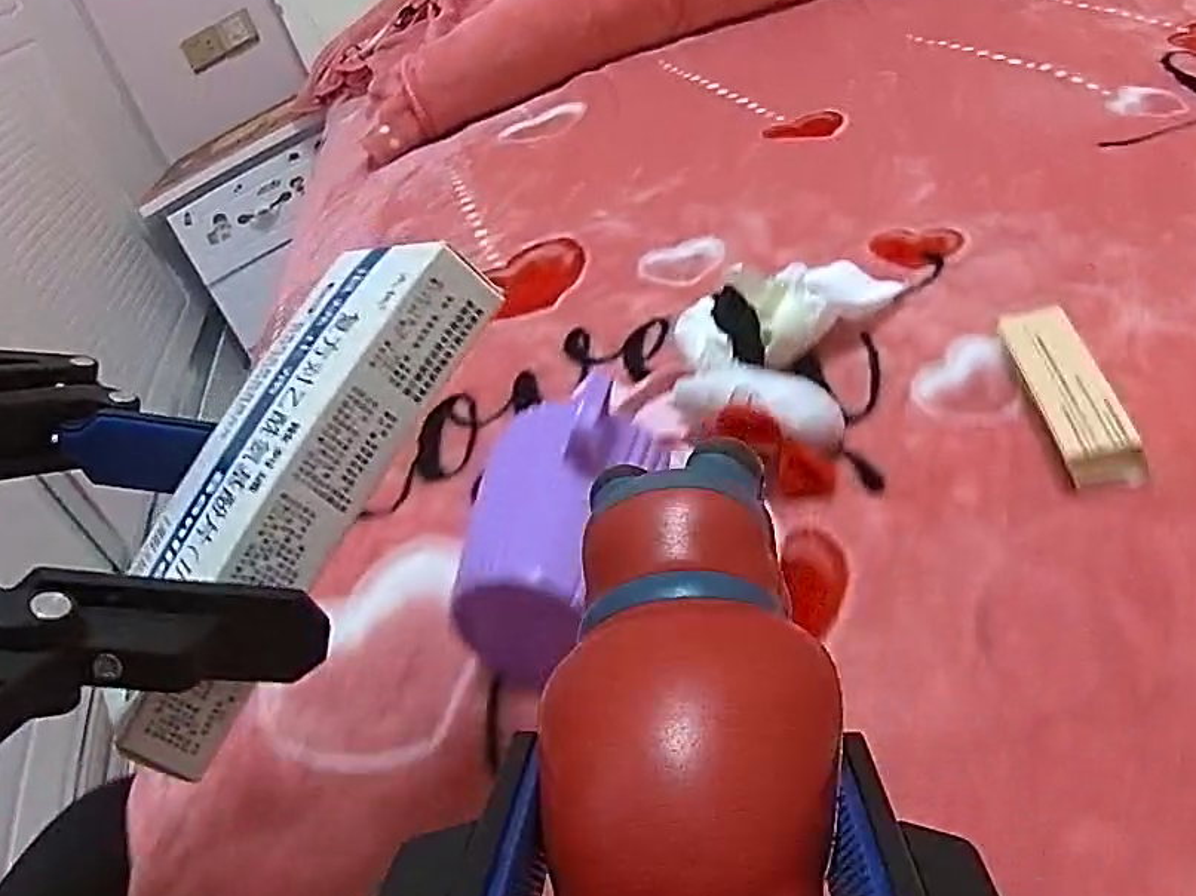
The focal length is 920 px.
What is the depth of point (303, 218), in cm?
89.0
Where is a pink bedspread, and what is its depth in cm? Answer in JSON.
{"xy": [1183, 689], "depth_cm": 22.6}
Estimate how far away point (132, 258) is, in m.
1.52
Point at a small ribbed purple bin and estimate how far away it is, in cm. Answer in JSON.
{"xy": [524, 580], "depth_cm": 26.5}
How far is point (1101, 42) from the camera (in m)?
0.60
